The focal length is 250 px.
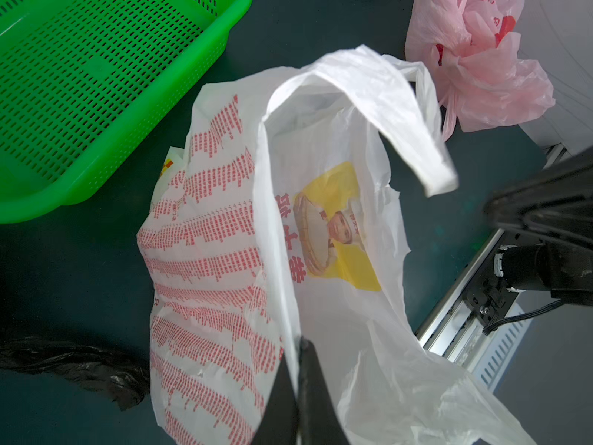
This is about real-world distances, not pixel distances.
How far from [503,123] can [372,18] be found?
0.940 ft

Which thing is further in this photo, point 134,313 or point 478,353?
point 478,353

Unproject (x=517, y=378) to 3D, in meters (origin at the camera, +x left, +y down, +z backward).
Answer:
(-0.338, 0.223, -0.379)

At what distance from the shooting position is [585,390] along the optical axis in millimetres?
404

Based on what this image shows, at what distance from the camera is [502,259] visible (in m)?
0.388

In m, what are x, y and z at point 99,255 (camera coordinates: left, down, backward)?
(0.222, 0.034, -0.285)

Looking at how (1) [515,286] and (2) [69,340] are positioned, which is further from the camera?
(1) [515,286]

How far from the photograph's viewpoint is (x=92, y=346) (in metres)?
0.260

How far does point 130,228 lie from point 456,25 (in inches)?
18.39

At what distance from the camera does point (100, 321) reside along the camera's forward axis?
275 mm

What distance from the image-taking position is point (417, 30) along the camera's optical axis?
0.347m

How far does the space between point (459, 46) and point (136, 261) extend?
0.467 meters

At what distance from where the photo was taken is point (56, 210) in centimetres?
28.2

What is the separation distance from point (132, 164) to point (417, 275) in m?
0.415

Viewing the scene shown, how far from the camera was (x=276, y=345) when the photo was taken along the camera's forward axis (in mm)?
90

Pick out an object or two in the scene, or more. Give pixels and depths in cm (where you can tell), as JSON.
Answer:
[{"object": "white bag", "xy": [217, 250]}, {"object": "black bag", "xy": [62, 362], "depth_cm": 23.8}]

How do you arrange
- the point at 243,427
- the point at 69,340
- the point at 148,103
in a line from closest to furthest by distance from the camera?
the point at 243,427 < the point at 148,103 < the point at 69,340

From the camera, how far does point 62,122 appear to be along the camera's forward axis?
291 millimetres
